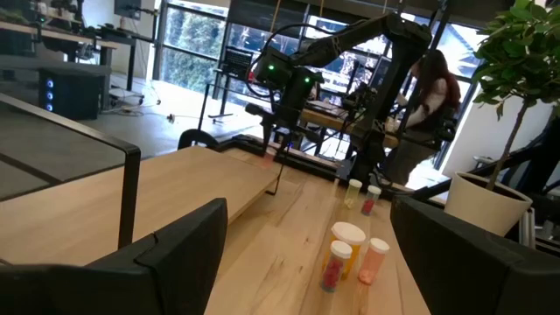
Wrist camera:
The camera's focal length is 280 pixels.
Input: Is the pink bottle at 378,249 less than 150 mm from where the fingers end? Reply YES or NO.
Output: NO
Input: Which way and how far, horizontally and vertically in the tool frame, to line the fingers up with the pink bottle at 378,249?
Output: 118 mm to the right / 188 mm down
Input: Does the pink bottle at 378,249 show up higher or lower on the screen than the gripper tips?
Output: lower
